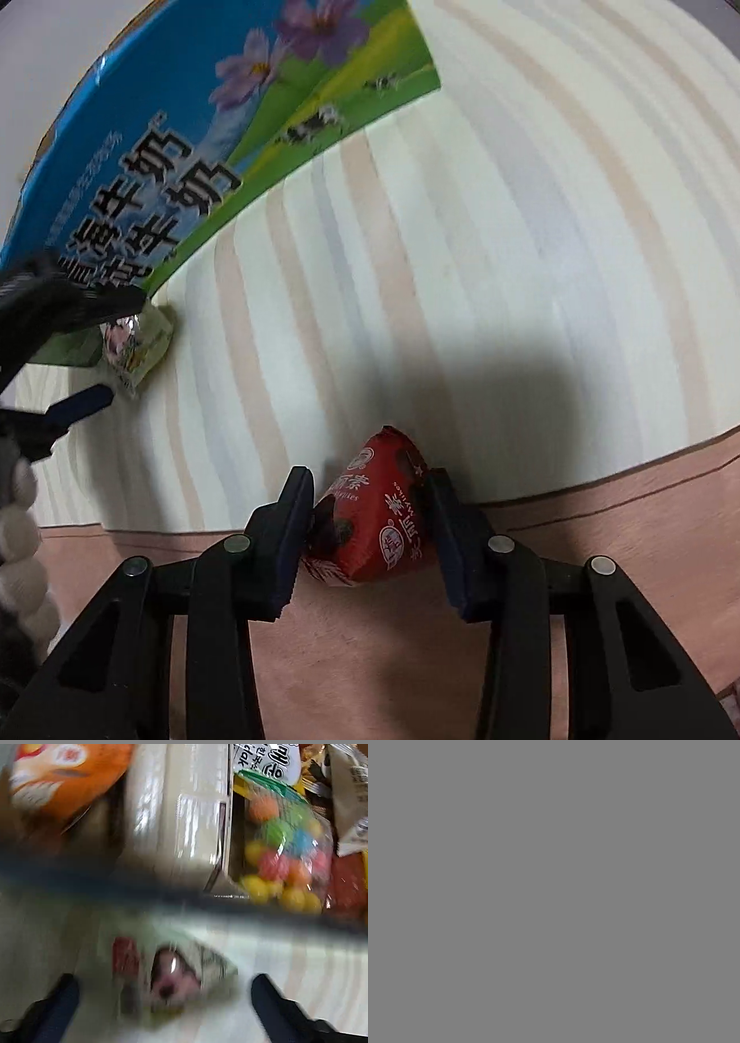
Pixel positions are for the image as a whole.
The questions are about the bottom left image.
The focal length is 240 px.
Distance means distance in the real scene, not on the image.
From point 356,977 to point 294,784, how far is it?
16.5cm

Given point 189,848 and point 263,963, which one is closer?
point 189,848

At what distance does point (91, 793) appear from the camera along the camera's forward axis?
78 millimetres

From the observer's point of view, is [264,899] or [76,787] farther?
[264,899]

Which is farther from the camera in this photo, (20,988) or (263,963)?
(263,963)

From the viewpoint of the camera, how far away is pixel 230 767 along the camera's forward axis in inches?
3.52

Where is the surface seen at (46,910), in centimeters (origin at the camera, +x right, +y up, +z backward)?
(-6.8, -0.8, -10.5)

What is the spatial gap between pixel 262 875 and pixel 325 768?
0.349ft

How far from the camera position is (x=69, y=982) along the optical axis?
0.088 metres

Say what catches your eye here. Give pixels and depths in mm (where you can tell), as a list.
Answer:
- cream carton (182, 794): 85 mm
- small pale snack packet (170, 979)
- orange bag (70, 754): 70 mm

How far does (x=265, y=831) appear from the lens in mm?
122

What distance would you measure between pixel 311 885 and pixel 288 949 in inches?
1.73

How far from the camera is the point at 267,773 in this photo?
123 mm

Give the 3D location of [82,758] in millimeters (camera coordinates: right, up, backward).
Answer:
(-35, 49, -72)

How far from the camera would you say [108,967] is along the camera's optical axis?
112 mm

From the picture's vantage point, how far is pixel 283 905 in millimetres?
124

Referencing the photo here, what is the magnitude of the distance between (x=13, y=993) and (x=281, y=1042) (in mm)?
127

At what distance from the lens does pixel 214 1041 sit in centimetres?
12.6
